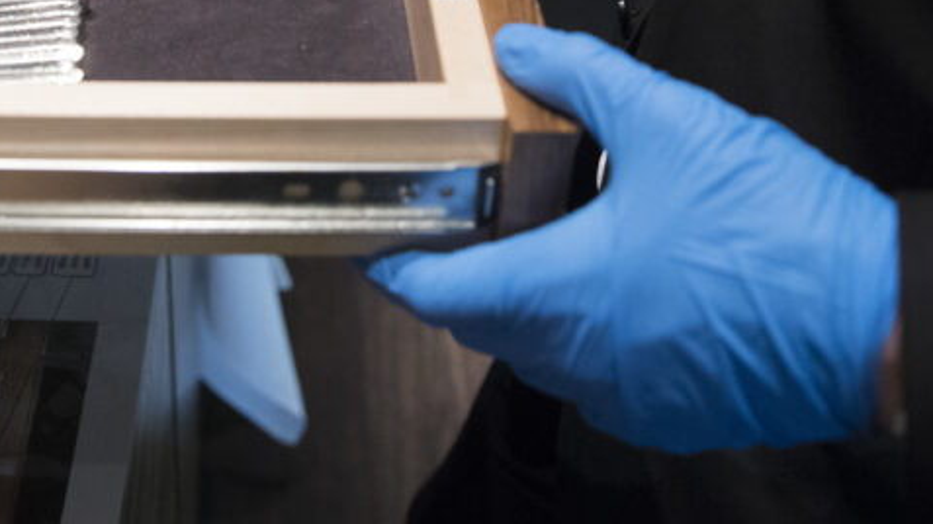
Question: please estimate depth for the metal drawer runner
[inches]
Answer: ~27.6 inches

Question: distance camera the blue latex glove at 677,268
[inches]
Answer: ~26.9 inches

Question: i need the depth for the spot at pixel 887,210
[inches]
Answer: ~27.1 inches

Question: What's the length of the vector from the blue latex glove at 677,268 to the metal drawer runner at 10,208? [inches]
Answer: ~9.7 inches

